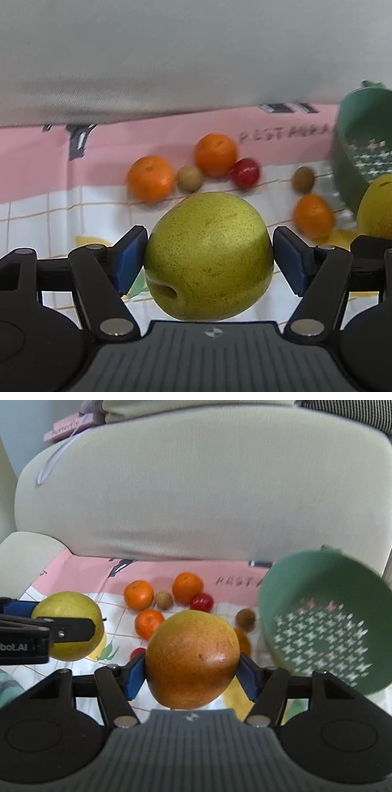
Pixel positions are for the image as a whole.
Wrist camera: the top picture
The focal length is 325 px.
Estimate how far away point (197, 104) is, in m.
0.433
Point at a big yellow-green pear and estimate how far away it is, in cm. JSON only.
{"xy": [209, 258], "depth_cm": 11.9}
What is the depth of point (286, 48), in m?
0.421
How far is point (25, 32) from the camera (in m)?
0.320
